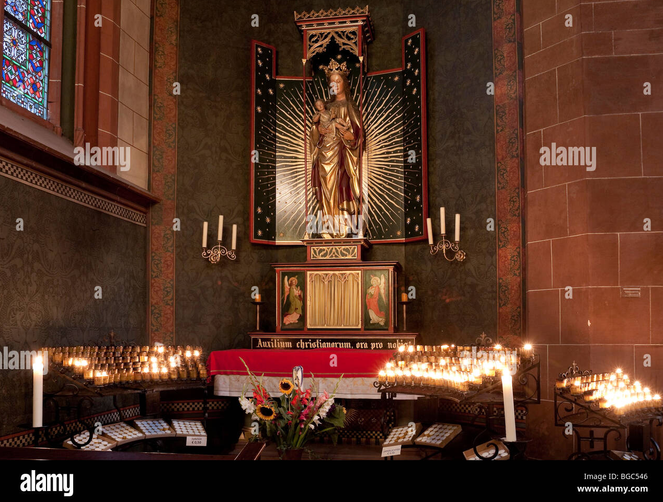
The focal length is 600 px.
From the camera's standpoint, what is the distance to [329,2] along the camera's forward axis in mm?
10863

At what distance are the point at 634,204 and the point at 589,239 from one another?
62 cm

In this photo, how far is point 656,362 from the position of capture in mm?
6507

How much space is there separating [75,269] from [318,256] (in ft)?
11.7

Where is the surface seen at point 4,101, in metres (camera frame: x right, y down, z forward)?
(-3.67, -1.68, 6.71)

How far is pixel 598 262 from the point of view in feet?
22.2

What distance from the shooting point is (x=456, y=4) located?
31.4 feet

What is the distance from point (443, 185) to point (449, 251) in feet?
3.47

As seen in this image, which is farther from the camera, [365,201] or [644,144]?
[365,201]

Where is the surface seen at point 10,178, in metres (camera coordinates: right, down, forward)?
(-3.30, -0.74, 6.14)

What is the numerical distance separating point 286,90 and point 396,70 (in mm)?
1979

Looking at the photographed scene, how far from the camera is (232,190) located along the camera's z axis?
1003 cm

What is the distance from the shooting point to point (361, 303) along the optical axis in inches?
357

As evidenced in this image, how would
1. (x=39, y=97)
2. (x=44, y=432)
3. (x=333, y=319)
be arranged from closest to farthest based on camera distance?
(x=44, y=432)
(x=39, y=97)
(x=333, y=319)

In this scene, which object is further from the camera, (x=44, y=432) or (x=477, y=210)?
(x=477, y=210)

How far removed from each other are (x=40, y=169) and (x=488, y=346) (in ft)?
17.8

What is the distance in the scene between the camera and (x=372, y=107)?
10.4m

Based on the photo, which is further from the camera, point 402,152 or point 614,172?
point 402,152

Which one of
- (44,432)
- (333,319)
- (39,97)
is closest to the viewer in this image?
(44,432)

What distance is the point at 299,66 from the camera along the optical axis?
35.3ft

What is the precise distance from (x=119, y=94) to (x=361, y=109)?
3978 mm

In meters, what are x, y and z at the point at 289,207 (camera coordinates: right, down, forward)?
(-0.73, -0.75, 10.37)

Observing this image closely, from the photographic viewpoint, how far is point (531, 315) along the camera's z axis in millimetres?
7483
